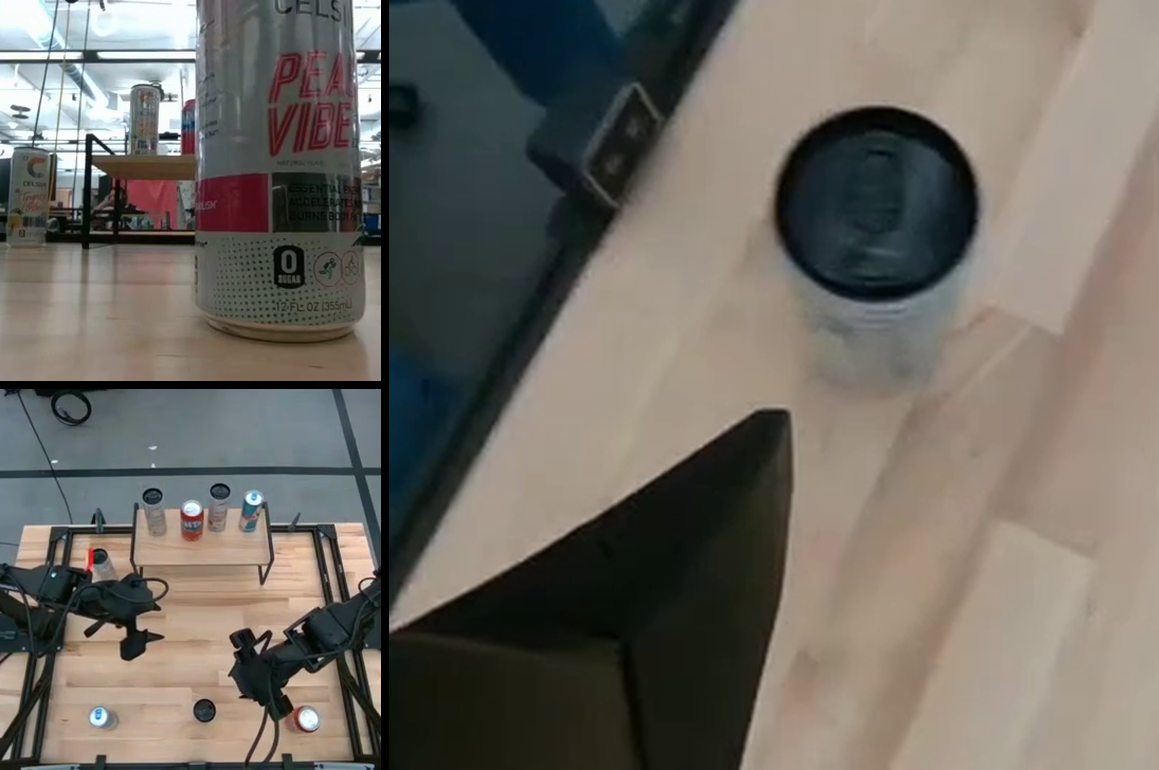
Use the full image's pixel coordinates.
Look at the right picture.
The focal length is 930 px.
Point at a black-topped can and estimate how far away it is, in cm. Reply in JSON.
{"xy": [875, 238], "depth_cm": 24.2}
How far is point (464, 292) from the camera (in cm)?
123.9
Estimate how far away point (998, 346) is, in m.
0.39
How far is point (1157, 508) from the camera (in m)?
0.38
